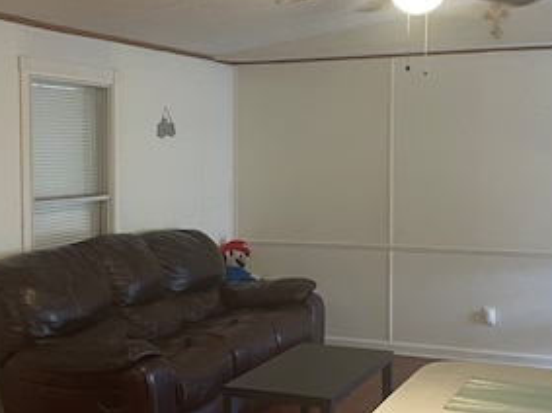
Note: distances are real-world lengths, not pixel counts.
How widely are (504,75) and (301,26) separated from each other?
1.39m

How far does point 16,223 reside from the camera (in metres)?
4.49

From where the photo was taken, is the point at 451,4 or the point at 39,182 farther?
the point at 451,4

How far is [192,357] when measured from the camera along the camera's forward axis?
413 centimetres

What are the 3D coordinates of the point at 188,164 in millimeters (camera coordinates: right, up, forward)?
(-614, 291, 6156)

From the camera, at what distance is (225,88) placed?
6681mm

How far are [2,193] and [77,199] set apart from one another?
2.28 feet

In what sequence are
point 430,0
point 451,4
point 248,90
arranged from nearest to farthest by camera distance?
point 430,0 → point 451,4 → point 248,90

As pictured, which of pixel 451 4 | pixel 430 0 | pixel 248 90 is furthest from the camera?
pixel 248 90

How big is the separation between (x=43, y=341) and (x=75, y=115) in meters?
1.56

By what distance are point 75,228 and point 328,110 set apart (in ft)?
7.37

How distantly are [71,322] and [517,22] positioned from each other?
3488mm

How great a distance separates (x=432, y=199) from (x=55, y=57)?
2808mm

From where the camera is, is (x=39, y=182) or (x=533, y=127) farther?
(x=533, y=127)

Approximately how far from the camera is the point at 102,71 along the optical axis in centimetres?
518

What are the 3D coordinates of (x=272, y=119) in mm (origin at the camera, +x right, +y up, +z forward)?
(-33, 651, 6679)

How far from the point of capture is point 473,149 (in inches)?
240

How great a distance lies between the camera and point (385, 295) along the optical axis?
6.37 meters

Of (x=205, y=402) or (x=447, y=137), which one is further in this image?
(x=447, y=137)

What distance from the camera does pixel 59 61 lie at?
15.7ft

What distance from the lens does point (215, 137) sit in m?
6.54

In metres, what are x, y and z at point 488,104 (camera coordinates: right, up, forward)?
(1.42, 0.69, 6.04)

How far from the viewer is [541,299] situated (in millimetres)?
5967
